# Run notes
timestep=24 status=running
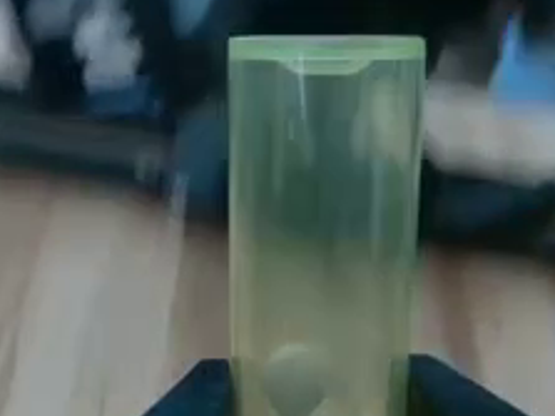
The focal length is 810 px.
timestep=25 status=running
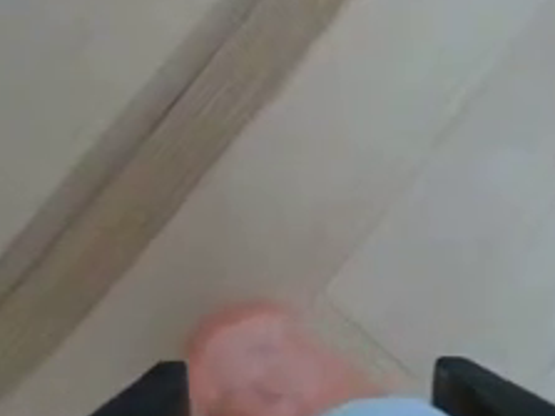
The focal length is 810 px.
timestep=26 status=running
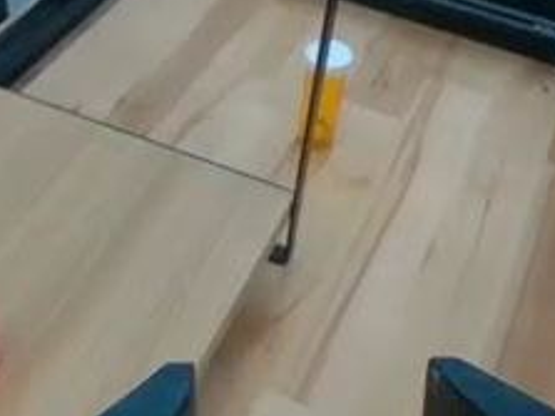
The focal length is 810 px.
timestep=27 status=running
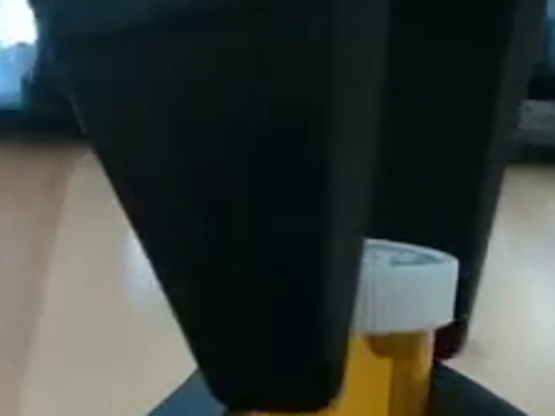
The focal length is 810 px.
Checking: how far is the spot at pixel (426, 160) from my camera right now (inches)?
4
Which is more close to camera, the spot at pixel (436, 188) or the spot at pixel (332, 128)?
spot at pixel (332, 128)
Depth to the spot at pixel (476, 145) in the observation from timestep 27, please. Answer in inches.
4
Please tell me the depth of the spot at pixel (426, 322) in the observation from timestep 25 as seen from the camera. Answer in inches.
5
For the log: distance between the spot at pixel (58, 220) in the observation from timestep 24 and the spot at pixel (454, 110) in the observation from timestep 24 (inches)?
13
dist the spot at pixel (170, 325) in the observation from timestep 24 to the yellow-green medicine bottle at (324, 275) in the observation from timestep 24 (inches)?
13
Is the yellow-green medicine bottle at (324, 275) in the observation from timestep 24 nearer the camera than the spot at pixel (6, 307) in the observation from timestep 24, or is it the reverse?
yellow-green medicine bottle at (324, 275) in the observation from timestep 24
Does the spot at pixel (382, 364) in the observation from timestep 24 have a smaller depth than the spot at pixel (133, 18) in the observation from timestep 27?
No
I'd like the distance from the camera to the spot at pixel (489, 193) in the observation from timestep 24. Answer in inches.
20
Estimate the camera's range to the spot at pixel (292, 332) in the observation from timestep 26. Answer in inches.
15
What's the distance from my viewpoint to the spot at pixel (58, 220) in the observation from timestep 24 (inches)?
18
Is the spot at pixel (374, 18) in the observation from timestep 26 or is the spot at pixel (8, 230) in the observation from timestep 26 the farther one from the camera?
spot at pixel (374, 18) in the observation from timestep 26
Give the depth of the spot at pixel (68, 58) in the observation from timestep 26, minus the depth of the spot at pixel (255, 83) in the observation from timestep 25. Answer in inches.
15
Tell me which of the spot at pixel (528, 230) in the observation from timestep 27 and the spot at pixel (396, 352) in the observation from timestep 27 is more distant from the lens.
spot at pixel (528, 230) in the observation from timestep 27
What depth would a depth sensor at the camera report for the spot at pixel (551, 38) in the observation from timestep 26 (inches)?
22
